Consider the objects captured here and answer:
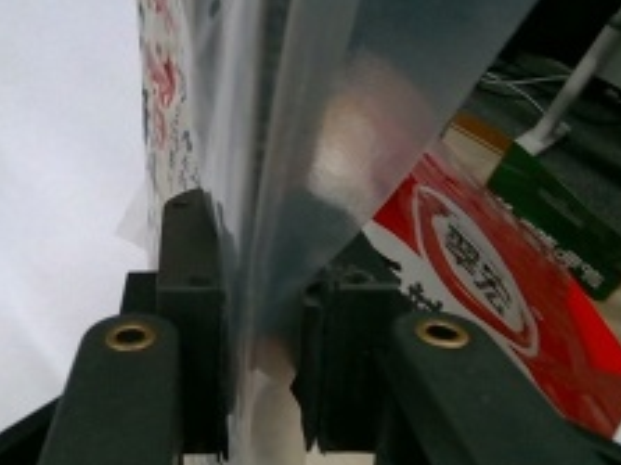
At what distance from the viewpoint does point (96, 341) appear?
68mm

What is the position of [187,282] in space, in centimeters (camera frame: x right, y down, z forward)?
(-1.6, 0.7, 7.9)

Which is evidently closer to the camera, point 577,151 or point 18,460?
point 18,460

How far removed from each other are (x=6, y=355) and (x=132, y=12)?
0.41 metres

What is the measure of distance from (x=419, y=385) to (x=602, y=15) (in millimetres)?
2190

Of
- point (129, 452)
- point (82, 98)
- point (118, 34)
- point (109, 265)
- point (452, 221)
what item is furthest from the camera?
point (118, 34)

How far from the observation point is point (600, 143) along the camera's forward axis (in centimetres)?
194.2

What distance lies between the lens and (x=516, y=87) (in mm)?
2010

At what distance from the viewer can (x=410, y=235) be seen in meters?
0.31

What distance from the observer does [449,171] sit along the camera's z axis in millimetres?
244

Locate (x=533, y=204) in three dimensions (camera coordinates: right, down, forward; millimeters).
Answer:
(104, -14, 314)

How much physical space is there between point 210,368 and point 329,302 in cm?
1.8

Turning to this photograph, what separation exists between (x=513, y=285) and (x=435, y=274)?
6.4 centimetres

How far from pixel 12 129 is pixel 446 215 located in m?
0.36

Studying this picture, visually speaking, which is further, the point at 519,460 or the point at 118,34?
the point at 118,34

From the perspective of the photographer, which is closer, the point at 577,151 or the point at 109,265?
the point at 109,265

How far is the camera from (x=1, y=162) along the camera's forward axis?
0.43 meters

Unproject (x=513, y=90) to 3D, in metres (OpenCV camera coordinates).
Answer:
(0.618, -0.446, 1.997)

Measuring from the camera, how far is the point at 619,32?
1.57 m

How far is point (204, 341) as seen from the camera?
0.08m

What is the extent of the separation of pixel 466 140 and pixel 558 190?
49 mm

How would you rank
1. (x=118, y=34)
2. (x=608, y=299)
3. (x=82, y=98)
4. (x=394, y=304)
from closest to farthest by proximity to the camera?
1. (x=394, y=304)
2. (x=608, y=299)
3. (x=82, y=98)
4. (x=118, y=34)

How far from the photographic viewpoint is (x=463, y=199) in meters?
0.25
